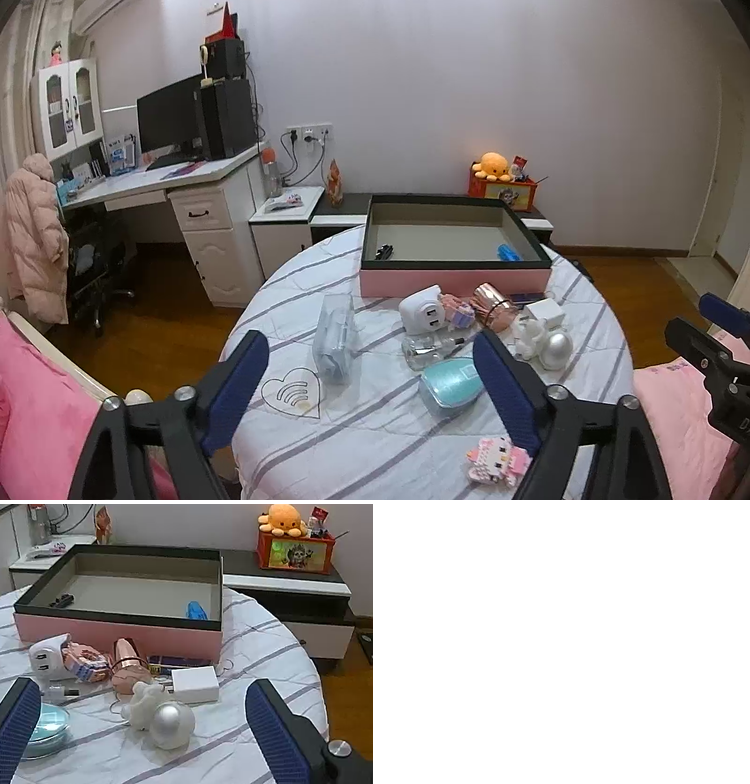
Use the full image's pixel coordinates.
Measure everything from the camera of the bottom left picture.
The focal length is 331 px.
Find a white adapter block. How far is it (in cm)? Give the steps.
Location: (195, 684)
Endpoints: (191, 667), (195, 704)
Size in the image = √((195 - 191)² + (704 - 667)²) = 37 px
Real size ≈ 4.1 cm
Distance from the camera = focal length × real size / size in the image = 331 × 4.1 / 37 = 36.7 cm
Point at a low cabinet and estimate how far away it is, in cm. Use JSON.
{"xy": [286, 580], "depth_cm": 123.9}
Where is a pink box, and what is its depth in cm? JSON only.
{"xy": [115, 631], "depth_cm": 40.9}
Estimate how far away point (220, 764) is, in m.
0.27
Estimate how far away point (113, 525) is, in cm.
161.2
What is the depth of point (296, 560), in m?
1.29
